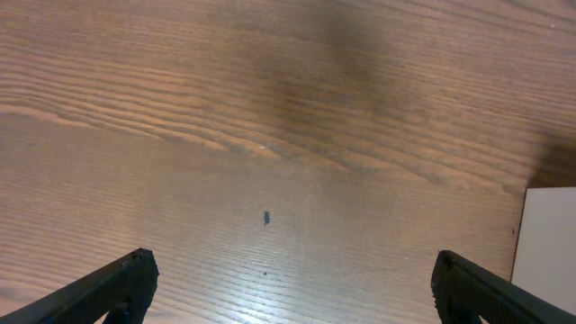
measured depth of the spot at pixel (206, 50) = 33.9 cm
camera depth of the spot at pixel (383, 124) = 32.4 cm
depth to the spot at pixel (84, 79) = 33.8 cm
